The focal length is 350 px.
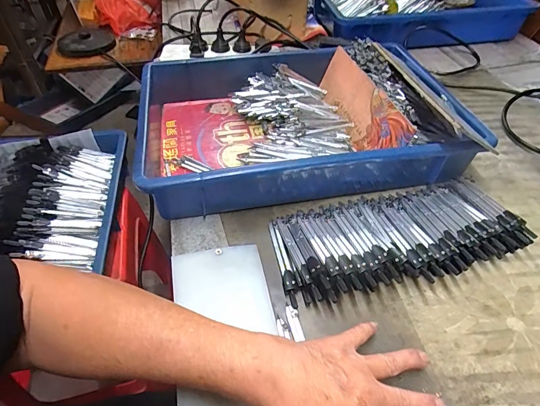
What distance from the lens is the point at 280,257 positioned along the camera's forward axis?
1.257 feet

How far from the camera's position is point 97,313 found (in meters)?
0.25

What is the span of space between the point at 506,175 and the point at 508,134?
0.304ft

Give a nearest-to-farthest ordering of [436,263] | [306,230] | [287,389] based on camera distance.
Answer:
[287,389]
[436,263]
[306,230]

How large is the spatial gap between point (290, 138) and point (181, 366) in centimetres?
34.0

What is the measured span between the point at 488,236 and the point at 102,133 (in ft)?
2.18

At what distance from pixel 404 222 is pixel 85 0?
1002 millimetres

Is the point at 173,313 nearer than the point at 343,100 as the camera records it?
Yes

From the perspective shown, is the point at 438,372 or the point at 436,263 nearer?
the point at 438,372

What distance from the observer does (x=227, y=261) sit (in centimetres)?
37.5

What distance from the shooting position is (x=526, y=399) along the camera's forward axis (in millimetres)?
297

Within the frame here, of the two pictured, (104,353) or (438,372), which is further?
(438,372)

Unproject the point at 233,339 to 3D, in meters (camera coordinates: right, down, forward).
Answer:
(-0.027, 0.098, 0.255)

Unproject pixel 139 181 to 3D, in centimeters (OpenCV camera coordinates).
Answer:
(-13.3, -2.2, 36.0)

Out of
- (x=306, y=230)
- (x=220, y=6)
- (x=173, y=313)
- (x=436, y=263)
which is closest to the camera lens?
(x=173, y=313)

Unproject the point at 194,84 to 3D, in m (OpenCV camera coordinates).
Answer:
(-0.122, -0.191, 0.567)

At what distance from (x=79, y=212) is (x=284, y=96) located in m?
0.37

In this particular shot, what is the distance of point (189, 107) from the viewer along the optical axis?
58.2cm

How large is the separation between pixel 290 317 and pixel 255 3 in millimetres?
649

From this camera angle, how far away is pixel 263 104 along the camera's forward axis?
53.8cm

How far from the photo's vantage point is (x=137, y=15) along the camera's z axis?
38.45 inches

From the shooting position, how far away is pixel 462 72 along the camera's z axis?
2.147 feet

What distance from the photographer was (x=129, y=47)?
36.51 inches
